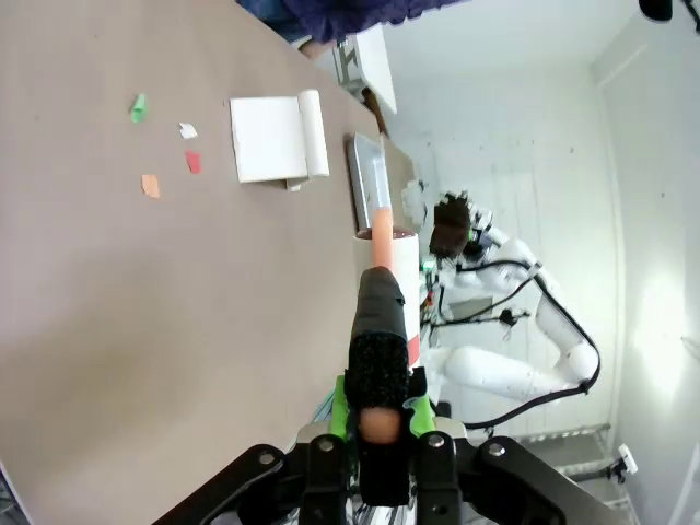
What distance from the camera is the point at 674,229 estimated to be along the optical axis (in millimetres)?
2291

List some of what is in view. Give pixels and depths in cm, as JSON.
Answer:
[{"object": "table", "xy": [143, 329], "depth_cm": 28.9}]

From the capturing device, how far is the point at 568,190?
345.7 cm

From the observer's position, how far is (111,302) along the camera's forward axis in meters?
0.26

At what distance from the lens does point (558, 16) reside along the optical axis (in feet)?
7.76

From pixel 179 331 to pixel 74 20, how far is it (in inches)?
11.24

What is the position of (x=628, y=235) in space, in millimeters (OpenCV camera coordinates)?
(2621, -308, 3106)

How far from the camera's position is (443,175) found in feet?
12.62

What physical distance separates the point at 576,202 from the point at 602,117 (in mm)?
929

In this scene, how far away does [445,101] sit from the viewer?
12.144 ft

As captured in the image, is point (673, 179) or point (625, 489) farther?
point (625, 489)

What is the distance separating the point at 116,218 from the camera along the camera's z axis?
27.2cm

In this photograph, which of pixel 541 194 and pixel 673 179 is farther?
pixel 541 194

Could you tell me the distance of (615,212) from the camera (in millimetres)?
3303

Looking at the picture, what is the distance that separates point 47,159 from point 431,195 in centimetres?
389.1

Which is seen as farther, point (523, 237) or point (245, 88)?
point (523, 237)

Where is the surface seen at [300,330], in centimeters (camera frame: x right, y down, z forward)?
(-7.3, 9.1, 57.1)

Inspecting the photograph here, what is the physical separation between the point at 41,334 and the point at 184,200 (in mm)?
193
